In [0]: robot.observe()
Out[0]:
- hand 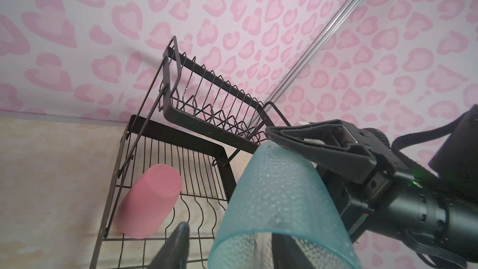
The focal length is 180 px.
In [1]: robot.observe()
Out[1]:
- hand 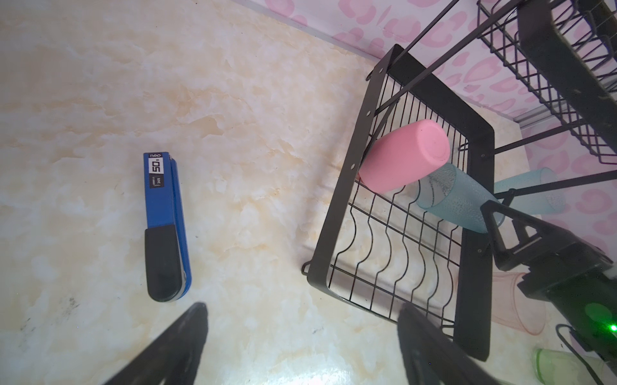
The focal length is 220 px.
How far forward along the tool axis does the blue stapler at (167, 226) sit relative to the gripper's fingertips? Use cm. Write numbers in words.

Eleven centimetres

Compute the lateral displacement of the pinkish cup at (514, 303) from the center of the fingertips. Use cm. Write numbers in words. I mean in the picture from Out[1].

Right thirty-two centimetres

